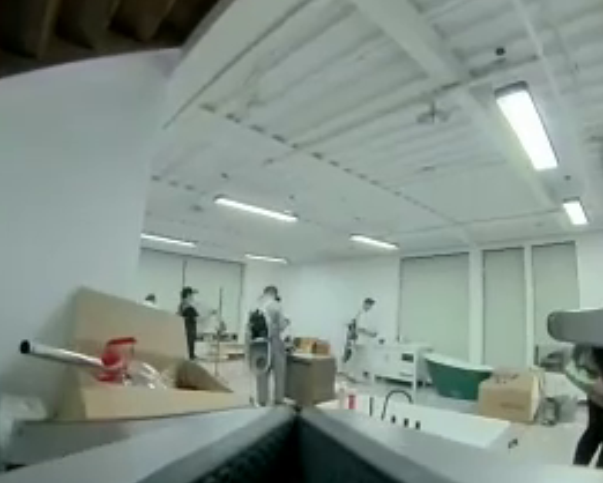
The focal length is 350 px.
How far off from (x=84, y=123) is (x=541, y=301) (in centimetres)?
564.0

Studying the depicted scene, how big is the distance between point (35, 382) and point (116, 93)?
1.422 m

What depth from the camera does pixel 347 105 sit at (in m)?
2.476

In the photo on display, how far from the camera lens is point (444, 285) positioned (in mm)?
5314

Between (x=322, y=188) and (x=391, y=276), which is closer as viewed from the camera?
(x=322, y=188)

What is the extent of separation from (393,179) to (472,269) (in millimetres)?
2474

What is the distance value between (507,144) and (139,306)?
264.7cm

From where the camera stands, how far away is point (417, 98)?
7.129ft

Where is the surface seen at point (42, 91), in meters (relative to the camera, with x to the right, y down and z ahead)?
(-1.166, -0.683, 1.278)

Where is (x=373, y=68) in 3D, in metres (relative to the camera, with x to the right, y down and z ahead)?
(0.455, -1.090, 2.042)

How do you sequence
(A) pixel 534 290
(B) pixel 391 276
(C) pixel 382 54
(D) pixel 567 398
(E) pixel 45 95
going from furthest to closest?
(B) pixel 391 276
(A) pixel 534 290
(D) pixel 567 398
(C) pixel 382 54
(E) pixel 45 95

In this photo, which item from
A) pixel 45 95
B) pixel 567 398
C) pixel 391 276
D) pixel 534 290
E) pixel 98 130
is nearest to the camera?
pixel 45 95

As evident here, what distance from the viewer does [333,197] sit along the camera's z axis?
168.29 inches

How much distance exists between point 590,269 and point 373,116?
156.74 inches

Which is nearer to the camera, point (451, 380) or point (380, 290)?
point (451, 380)

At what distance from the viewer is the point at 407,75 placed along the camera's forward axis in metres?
2.068

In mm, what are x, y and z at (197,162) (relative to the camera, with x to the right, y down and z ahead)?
(-1074, -817, 3467)

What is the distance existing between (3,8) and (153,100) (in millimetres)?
899

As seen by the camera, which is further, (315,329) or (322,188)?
(315,329)

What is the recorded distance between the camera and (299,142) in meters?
3.045

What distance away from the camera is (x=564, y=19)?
4.549 feet

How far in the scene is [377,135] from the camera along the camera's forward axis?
283.7 cm

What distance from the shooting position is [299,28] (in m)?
1.751
